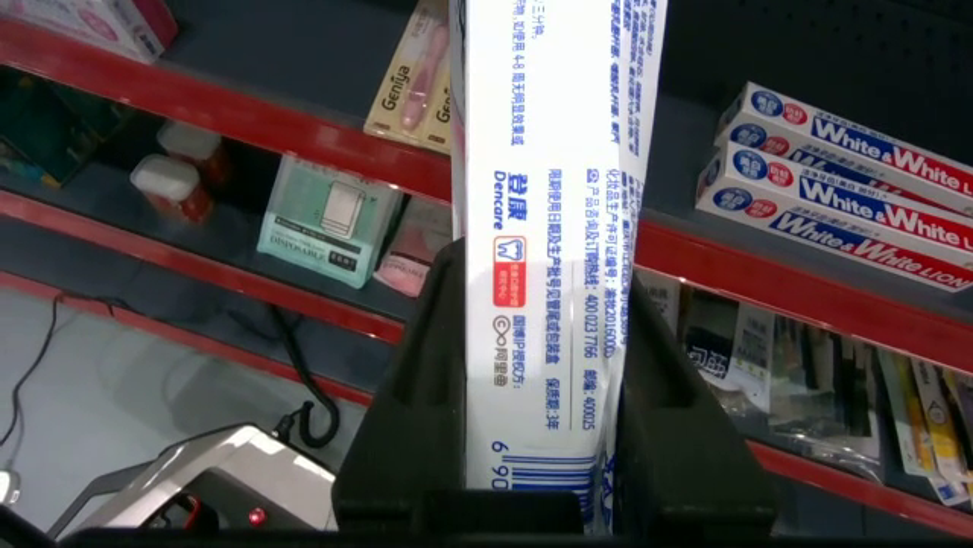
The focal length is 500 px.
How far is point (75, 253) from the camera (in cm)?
114.7
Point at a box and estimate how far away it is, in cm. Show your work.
Location: (754, 189)
Edge pixels: (828, 252), (851, 182)
Apparent span = √((851 − 828)² + (252 − 182)²) = 74 px
Physical span ≈ 5.2 cm
Depth = focal length × physical span ÷ apparent span = 500 × 5.2 ÷ 74 = 35.1 cm
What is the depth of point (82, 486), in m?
1.065
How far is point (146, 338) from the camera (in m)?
1.180
